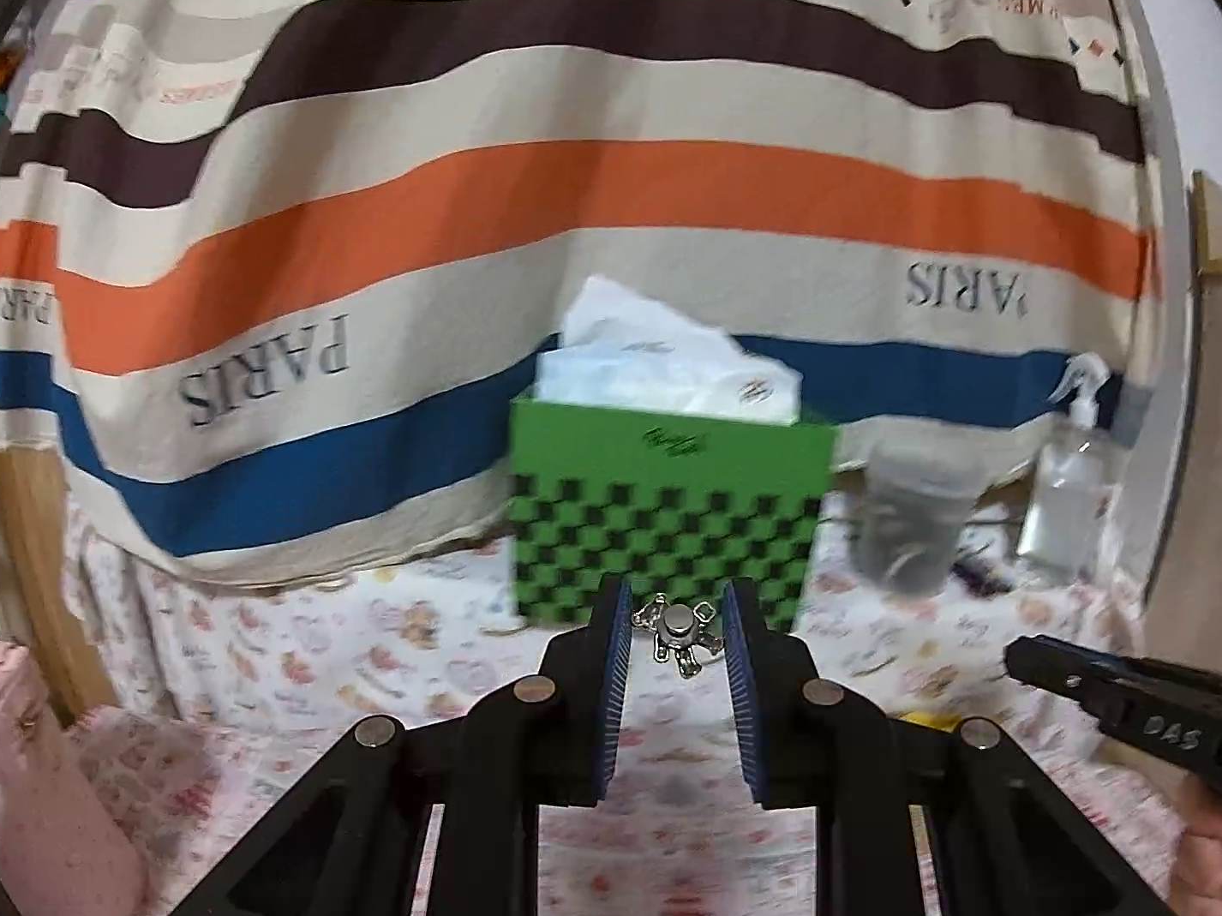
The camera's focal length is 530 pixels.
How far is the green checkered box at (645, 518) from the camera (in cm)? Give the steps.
True size ≈ 16.7 cm
Endpoints: (511, 506), (813, 534)
Apparent size = √((813 - 511)² + (534 - 506)²) = 303 px
Depth = focal length · true size / apparent size = 530 · 16.7 / 303 = 29.2 cm
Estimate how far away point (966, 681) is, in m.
0.354
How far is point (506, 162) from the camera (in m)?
0.258
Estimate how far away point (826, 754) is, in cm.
6.4
